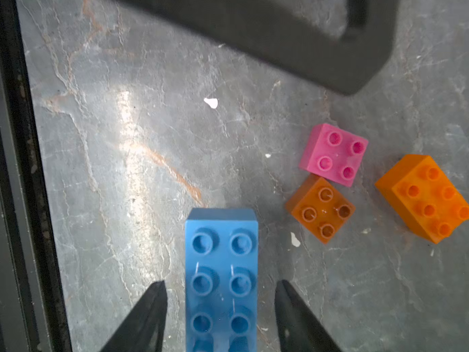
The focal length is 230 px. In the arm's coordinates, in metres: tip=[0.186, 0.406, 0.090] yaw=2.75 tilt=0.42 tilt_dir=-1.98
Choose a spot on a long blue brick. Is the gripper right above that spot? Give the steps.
Long blue brick: at (220, 263)
Going straight down, the gripper lands at: (220, 292)
Offset right in the image: about 0.000 m
Offset up in the image: about 0.014 m
Image right, in the arm's axes = (cos(yaw), sin(yaw)) = (cos(2.75), sin(2.75)) = (-0.924, 0.382)
Image up, in the arm's axes = (-sin(yaw), cos(yaw)) = (-0.382, -0.924)
Move = offset right * image right + offset up * image up = 0.000 * (-0.924, 0.382) + 0.014 * (-0.382, -0.924) = (-0.005, -0.013) m
Target = tip + move = (0.186, 0.406) + (-0.005, -0.013) = (0.181, 0.393) m
Distance to move = sqrt((-0.005)^2 + (-0.013)^2) = 0.014 m
Lined up (within 0.02 m)? 0.014 < 0.02, so yes
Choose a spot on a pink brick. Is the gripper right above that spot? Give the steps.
Pink brick: at (334, 154)
Going straight down, the gripper lands at: (220, 292)
Offset right in the image: about 0.075 m
Offset up in the image: about 0.054 m
Image right, in the arm's axes = (cos(yaw), sin(yaw)) = (cos(2.75), sin(2.75)) = (-0.924, 0.382)
Image up, in the arm's axes = (-sin(yaw), cos(yaw)) = (-0.382, -0.924)
Move = offset right * image right + offset up * image up = 0.075 * (-0.924, 0.382) + 0.054 * (-0.382, -0.924) = (-0.090, -0.021) m
Target = tip + move = (0.186, 0.406) + (-0.090, -0.021) = (0.096, 0.385) m
Distance to move = sqrt((-0.090)^2 + (-0.021)^2) = 0.092 m
Lined up (within 0.02 m)? 0.092 >= 0.02, so no
